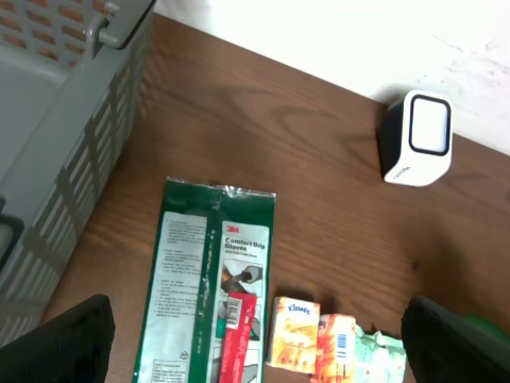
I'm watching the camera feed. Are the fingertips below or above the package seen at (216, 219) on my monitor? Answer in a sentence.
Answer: In the picture, the fingertips are below the package seen at (216, 219).
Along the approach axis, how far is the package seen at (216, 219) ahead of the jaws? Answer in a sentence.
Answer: The forward offset of the package seen at (216, 219) from the gripper's fingertips along the gripper's axis is 0.295 meters.
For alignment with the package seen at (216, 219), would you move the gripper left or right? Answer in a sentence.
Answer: To center on the package seen at (216, 219), the arm must translate left.
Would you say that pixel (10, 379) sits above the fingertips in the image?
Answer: No.
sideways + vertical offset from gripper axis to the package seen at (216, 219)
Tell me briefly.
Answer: Go 0.048 meters left and 0.144 meters down.
